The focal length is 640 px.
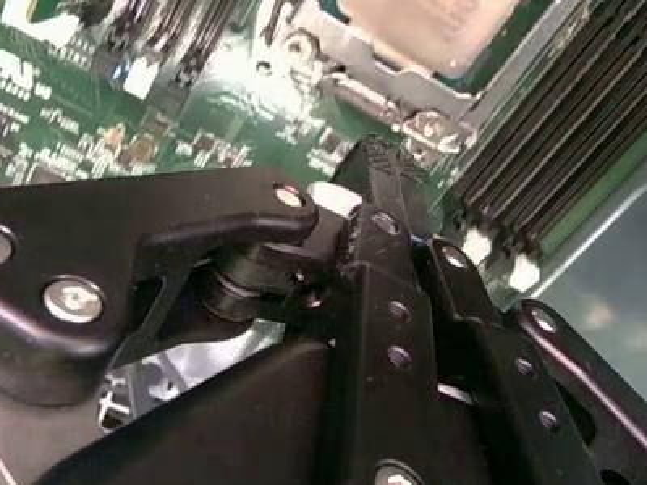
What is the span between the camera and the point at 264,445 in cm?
6.9

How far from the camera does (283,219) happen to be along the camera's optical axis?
11.1 centimetres

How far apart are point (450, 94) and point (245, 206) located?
4.07 inches

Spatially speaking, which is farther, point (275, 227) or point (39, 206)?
point (275, 227)

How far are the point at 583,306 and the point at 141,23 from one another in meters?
0.159

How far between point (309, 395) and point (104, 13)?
141 millimetres

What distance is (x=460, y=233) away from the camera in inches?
8.05

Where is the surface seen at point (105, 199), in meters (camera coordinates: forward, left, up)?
(0.088, 0.030, 0.006)

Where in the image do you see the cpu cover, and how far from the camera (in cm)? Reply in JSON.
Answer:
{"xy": [363, 60], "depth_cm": 18.1}

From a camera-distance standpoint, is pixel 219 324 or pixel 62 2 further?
pixel 62 2

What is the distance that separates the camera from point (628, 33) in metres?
0.177

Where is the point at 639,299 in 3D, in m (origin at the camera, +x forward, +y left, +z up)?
(0.184, -0.091, -0.017)

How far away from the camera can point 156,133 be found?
20.4 centimetres

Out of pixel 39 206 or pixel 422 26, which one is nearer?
pixel 39 206

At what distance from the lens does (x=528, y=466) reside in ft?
0.249

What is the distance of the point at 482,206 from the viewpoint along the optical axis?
0.688 ft

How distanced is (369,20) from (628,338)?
11.5 centimetres

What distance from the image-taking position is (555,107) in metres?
0.194
